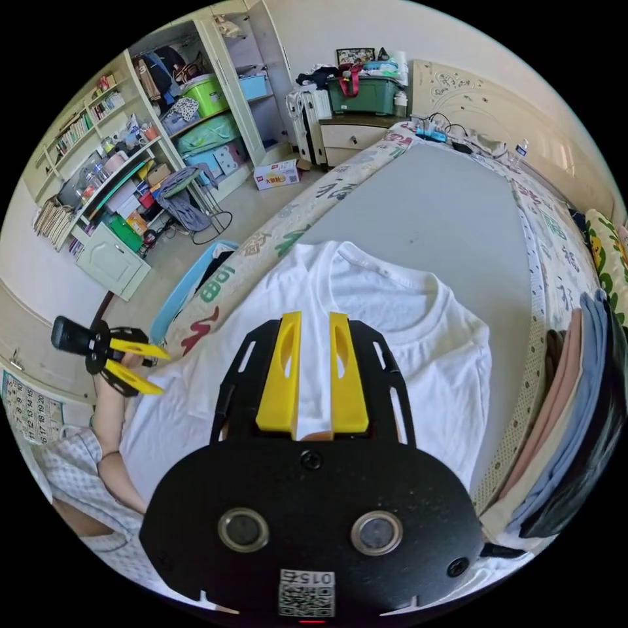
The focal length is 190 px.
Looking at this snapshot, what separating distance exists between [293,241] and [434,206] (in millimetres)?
467

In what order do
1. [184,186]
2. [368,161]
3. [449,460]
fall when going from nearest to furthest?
1. [449,460]
2. [368,161]
3. [184,186]

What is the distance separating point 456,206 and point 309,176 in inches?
81.53

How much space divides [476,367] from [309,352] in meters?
0.31

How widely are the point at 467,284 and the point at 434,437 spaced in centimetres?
33.1

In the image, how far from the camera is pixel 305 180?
1828mm

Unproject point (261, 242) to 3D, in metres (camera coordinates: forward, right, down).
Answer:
(0.525, -0.173, -0.247)

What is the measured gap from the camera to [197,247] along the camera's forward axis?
1.70 metres

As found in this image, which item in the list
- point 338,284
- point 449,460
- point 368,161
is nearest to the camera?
point 449,460

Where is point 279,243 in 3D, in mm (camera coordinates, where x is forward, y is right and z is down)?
(503, -112, -231)

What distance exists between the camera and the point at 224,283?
47.5cm

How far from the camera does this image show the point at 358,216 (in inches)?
18.65

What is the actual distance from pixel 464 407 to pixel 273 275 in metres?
0.47

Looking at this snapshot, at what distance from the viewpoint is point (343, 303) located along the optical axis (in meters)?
0.36

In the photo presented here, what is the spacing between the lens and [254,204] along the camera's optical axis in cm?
179.4

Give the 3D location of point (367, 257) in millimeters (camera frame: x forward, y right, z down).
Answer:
(384, 110, -144)

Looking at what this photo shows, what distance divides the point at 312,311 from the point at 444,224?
465 mm

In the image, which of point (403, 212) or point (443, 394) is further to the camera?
point (403, 212)

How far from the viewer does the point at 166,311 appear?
35.53 inches

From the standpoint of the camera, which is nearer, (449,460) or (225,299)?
(449,460)

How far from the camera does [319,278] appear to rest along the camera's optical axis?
1.274ft

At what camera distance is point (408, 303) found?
0.34 m

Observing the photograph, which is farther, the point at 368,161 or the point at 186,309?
the point at 368,161
